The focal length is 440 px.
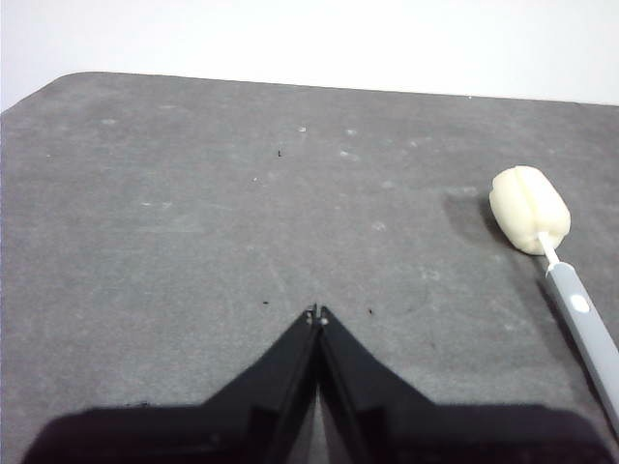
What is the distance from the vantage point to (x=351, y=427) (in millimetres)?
78

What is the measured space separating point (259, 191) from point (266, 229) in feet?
0.217

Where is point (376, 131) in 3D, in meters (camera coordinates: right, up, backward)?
(0.079, 0.133, -0.579)

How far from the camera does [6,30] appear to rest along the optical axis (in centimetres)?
65.2

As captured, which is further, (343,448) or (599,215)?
(599,215)

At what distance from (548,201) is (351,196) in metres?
0.171

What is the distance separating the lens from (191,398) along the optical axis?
0.233 m

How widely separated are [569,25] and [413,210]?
51.4 cm

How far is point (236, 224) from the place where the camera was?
14.70 inches

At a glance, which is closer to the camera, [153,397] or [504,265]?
[153,397]

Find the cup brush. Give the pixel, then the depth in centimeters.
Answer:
(546, 246), 34.3 centimeters

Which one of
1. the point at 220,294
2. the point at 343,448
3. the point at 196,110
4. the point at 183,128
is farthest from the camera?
the point at 196,110

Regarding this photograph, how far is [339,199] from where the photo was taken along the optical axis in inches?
16.67

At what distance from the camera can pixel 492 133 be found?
0.606 metres

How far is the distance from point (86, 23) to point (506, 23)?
64.0 cm

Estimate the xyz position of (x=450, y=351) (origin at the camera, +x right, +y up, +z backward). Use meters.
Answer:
(0.083, -0.074, -0.274)

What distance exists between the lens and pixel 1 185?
15.53 inches

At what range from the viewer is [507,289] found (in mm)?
330
